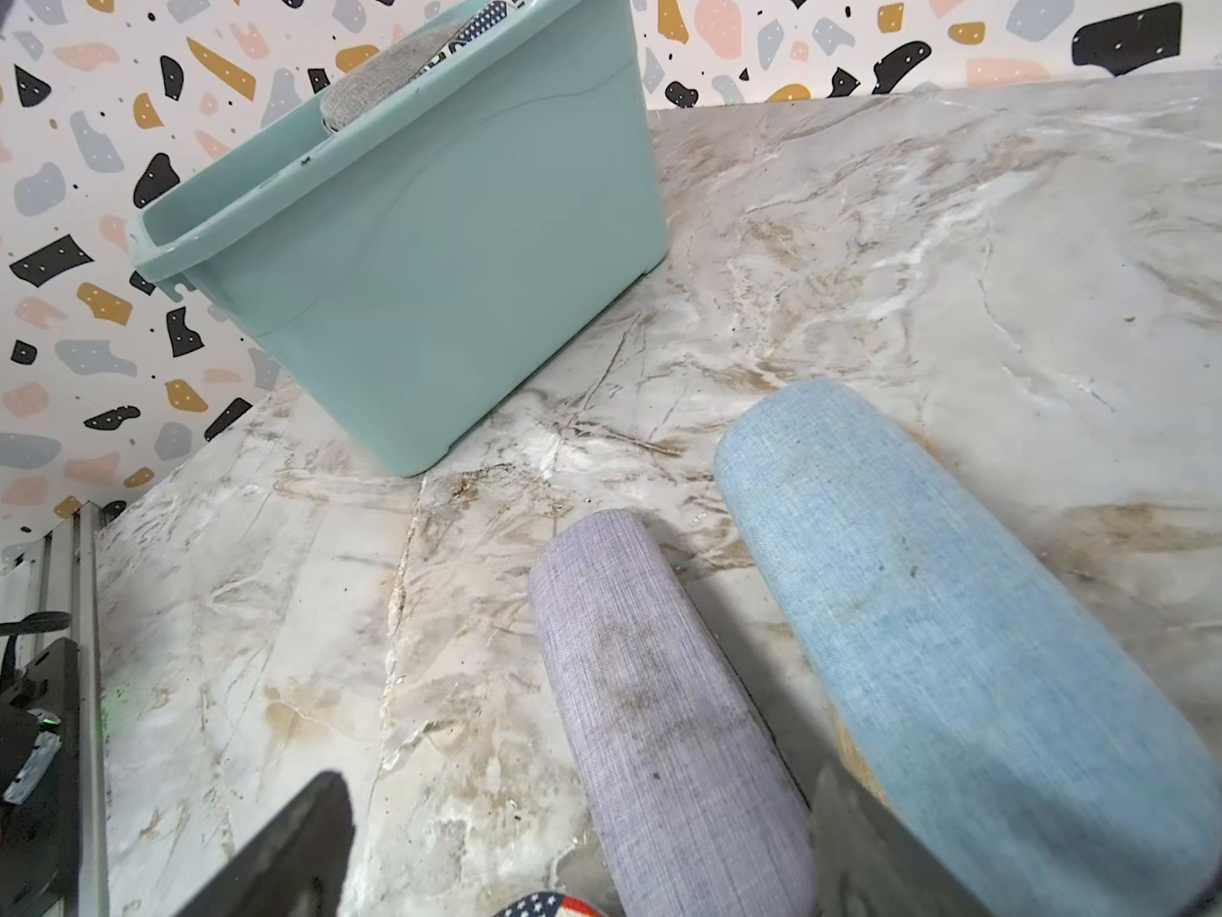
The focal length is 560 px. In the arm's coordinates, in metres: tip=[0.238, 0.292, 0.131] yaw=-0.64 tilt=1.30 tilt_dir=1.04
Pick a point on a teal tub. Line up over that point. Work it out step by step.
Teal tub: at (417, 248)
Where the gripper would land: (699, 916)
Offset right in the picture ≈ -0.093 m
Offset up in the picture ≈ 0.262 m
Picture right, in the arm's axes = (cos(yaw), sin(yaw)) = (cos(-0.64), sin(-0.64)) = (0.802, -0.597)
Picture up, in the arm's axes = (-sin(yaw), cos(yaw)) = (0.597, 0.802)
Move = offset right · picture right + offset up · picture up = -0.093 · (0.802, -0.597) + 0.262 · (0.597, 0.802) = (0.082, 0.266) m
New position = tip + move = (0.238, 0.292) + (0.082, 0.266) = (0.320, 0.558) m
Length of the move = √(0.082² + 0.266²) = 0.278 m
Lined up to begin with (within 0.02 m)? 0.278 ≥ 0.02, so no
